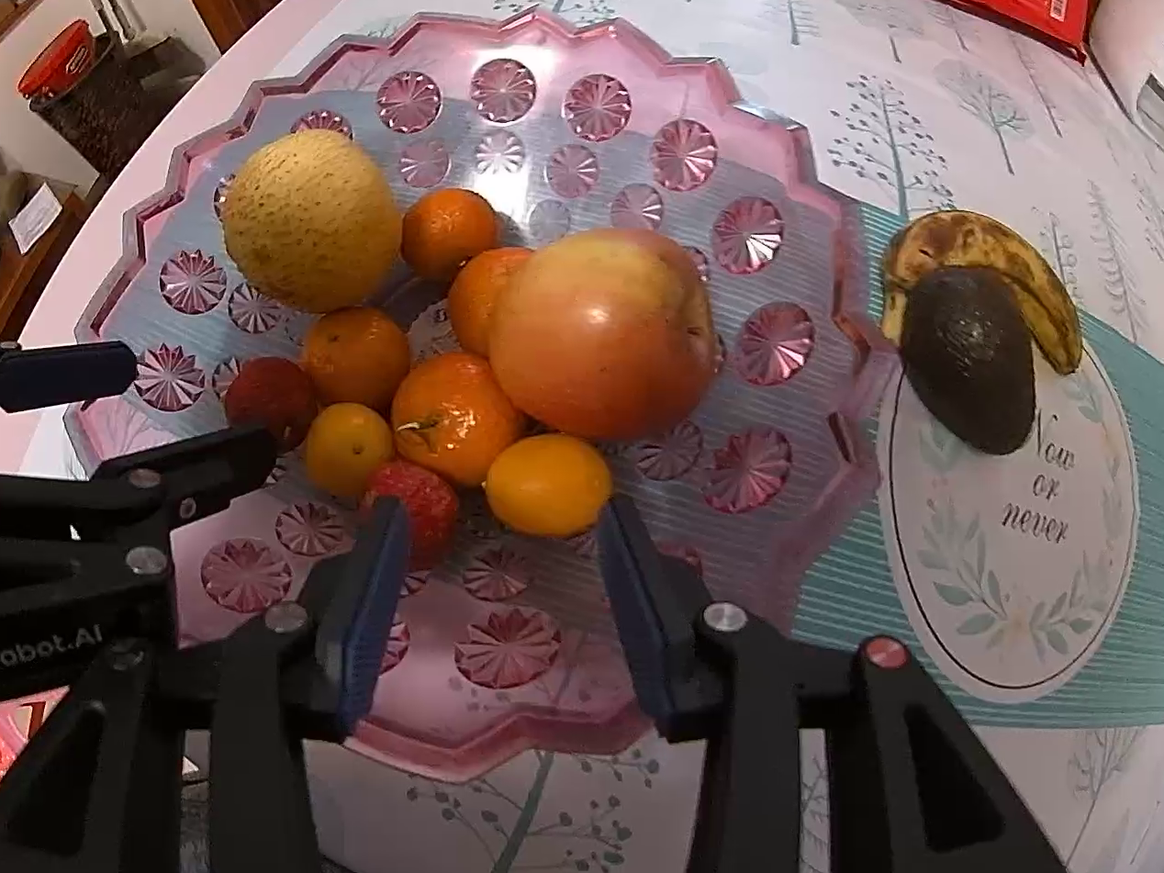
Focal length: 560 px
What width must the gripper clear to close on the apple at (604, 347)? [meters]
0.066 metres

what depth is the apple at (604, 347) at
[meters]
0.140 metres

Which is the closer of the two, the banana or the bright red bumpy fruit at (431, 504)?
The bright red bumpy fruit

